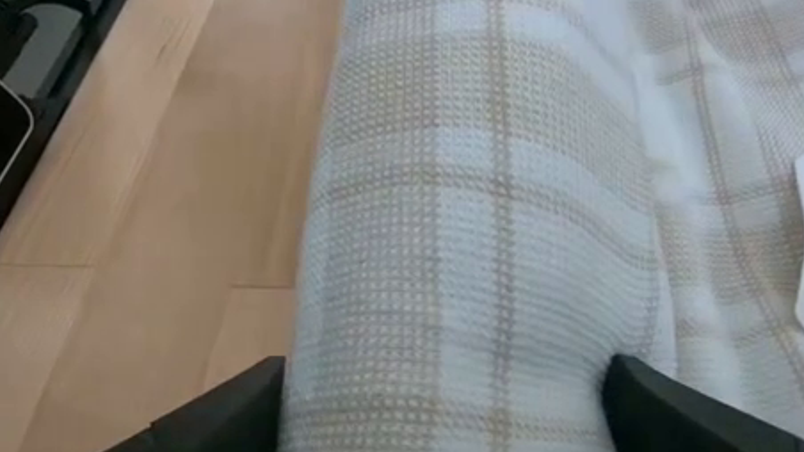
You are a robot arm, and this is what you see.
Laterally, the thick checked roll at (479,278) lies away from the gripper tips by 0.3 cm right.
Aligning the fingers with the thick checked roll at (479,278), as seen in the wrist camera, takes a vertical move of 2.3 cm up.
